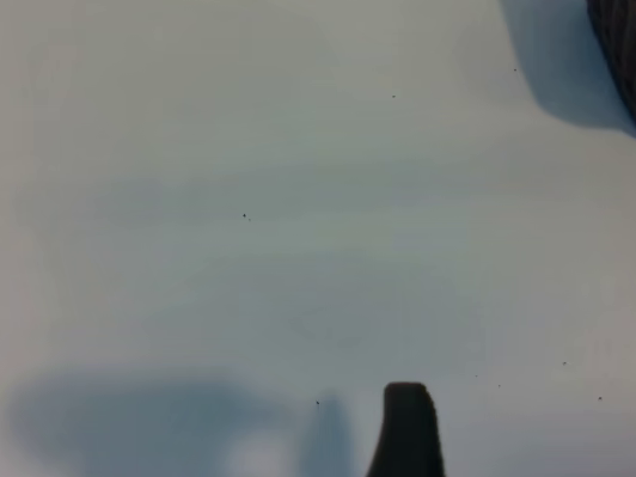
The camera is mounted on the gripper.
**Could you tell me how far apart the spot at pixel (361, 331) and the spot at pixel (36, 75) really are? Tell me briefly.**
approx 0.243 metres

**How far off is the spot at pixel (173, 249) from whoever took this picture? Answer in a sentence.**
The camera is 0.311 metres from the spot at pixel (173, 249).

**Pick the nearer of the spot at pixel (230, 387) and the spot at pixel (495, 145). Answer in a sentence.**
The spot at pixel (230, 387) is in front.

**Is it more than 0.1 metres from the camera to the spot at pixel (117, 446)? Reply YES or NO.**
YES

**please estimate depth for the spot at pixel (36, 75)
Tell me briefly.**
0.362 metres or so.

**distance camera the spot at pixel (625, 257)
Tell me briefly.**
Roughly 0.306 metres from the viewpoint.

